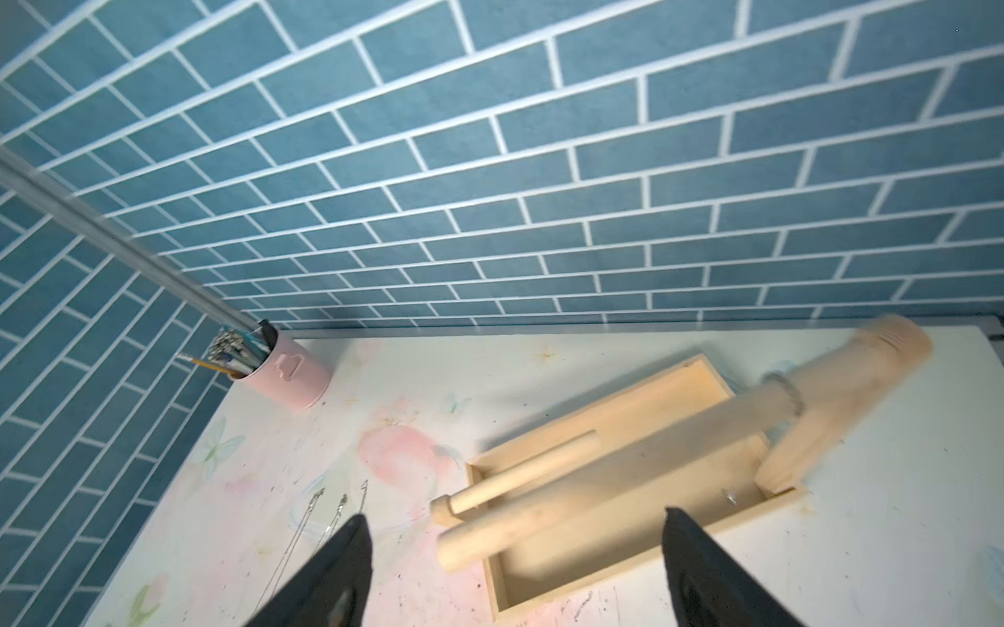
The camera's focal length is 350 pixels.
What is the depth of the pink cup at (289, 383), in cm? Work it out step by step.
Actual size ≈ 10.8 cm
Opposite edges: (264, 362), (314, 403)
Apparent size = √((314 − 264)² + (403 − 362)²) = 65 px
Depth = focal length × actual size / apparent size = 350 × 10.8 / 65 = 58.2 cm
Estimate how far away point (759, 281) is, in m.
0.41
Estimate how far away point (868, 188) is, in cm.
30.2
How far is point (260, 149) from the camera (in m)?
0.40
